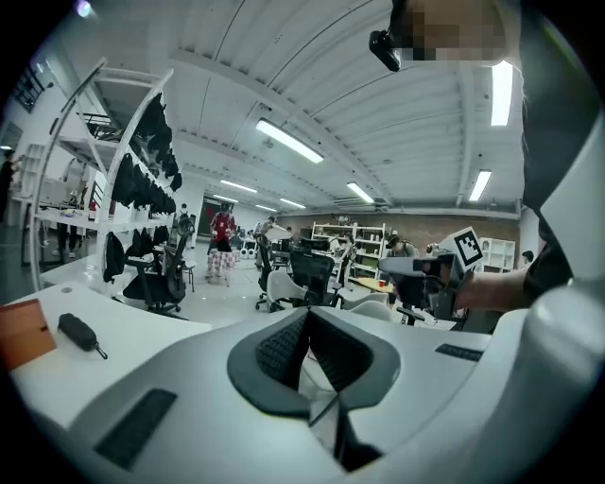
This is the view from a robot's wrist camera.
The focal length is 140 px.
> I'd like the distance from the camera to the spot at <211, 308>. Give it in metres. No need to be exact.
1.6m.
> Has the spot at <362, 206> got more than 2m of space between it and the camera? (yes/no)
Yes.
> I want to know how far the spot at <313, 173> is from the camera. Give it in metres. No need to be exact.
3.5m.
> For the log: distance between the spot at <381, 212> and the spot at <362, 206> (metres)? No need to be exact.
0.6m.
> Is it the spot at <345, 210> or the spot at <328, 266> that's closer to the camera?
The spot at <328, 266>.
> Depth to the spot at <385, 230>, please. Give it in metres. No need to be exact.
4.1m.
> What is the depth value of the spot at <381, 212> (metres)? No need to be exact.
4.3m.
